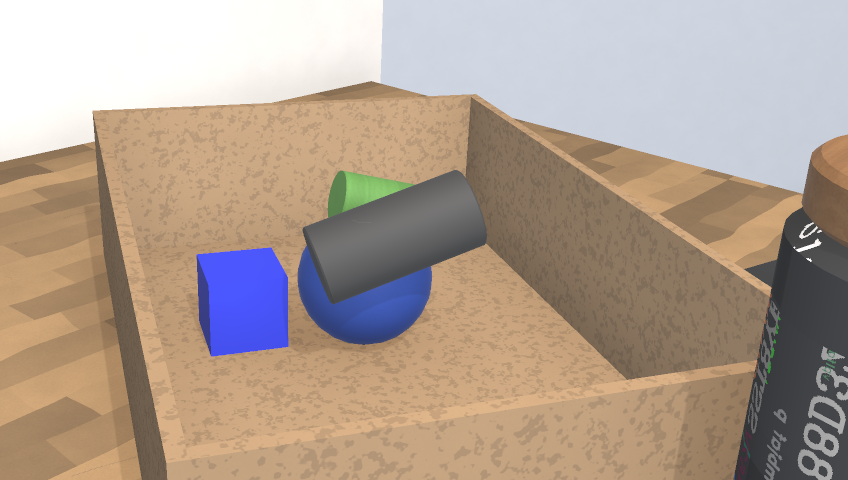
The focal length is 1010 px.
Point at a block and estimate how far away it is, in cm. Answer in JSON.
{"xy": [242, 301], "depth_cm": 41.3}
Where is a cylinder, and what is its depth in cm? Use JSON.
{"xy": [395, 235], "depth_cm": 37.4}
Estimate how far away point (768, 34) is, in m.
2.998
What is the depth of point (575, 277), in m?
0.451
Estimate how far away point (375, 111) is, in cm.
53.1
